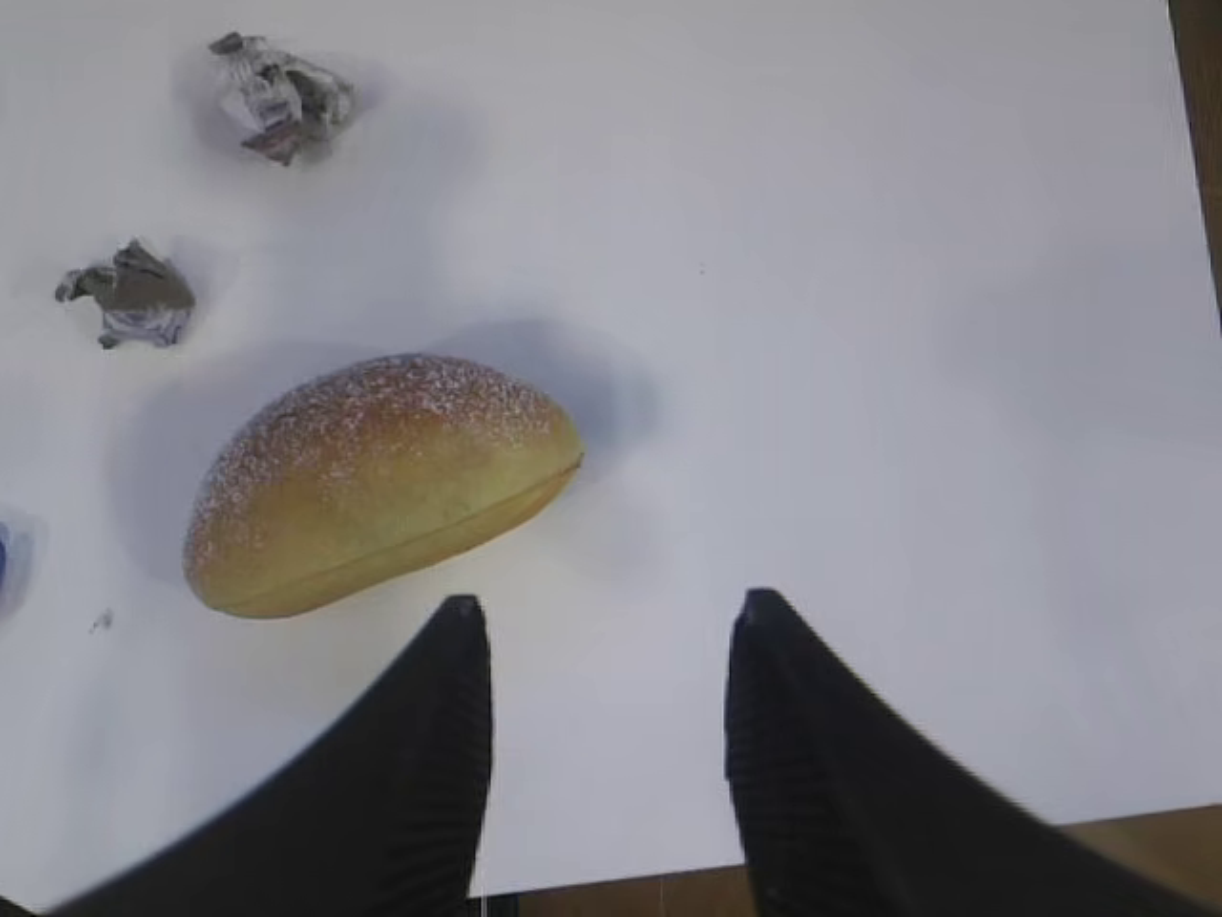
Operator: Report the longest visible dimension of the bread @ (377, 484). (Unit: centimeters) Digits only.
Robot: 11.0
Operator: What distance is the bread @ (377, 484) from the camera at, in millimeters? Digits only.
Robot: 251
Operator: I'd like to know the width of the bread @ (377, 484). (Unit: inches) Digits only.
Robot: 2.3
